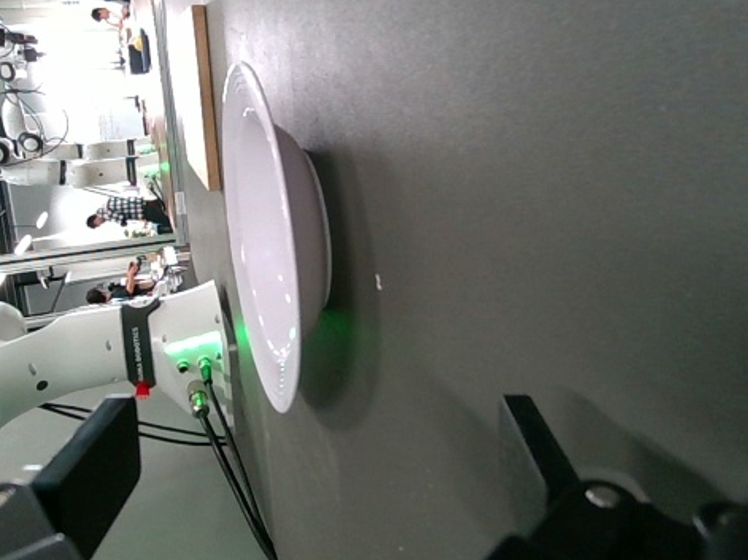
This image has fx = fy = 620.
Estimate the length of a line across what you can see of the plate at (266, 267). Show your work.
Actual size ≈ 15.2 cm
Edge pixels: (262, 91), (296, 384)
Size in pixels = √((296 - 262)² + (384 - 91)²) = 295 px
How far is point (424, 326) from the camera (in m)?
0.25
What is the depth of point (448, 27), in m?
0.20
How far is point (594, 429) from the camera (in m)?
0.16
